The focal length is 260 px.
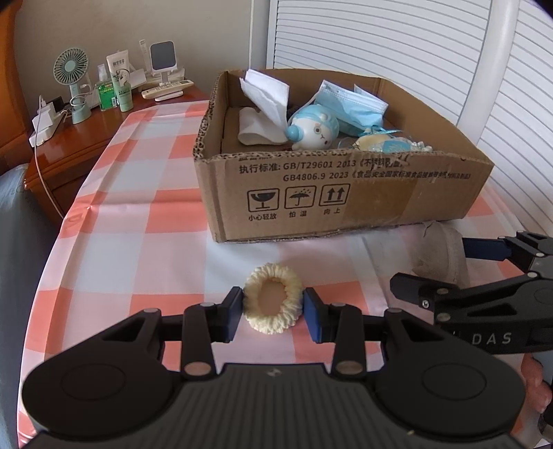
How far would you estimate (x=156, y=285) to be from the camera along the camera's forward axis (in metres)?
0.172

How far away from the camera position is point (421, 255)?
171 millimetres

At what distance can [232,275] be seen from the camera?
18.3cm

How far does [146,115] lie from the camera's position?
356mm

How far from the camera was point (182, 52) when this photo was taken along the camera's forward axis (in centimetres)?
69.4

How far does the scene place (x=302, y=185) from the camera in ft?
0.532

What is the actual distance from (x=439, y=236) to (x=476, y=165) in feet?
0.237

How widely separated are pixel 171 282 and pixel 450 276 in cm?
21.5

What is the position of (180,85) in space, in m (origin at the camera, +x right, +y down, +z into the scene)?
(-0.239, -0.380, 0.556)

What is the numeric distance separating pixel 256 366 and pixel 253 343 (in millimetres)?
95

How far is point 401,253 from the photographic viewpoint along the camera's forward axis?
0.200 m

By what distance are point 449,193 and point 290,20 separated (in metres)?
0.820

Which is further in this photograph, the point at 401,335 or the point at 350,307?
the point at 350,307

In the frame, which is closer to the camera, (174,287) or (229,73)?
(174,287)

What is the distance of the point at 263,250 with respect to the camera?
0.647 ft

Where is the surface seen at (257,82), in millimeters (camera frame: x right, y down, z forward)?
(-18, -166, 251)

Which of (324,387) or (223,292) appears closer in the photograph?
(324,387)

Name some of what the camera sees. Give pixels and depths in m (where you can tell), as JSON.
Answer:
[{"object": "wooden nightstand", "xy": [69, 138], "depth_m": 0.437}, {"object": "white louvred screen", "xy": [415, 52], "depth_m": 0.386}, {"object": "small fan", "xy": [71, 69]}, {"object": "cream scrunchie", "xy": [272, 301], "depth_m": 0.155}, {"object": "box", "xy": [346, 187], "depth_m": 0.168}]
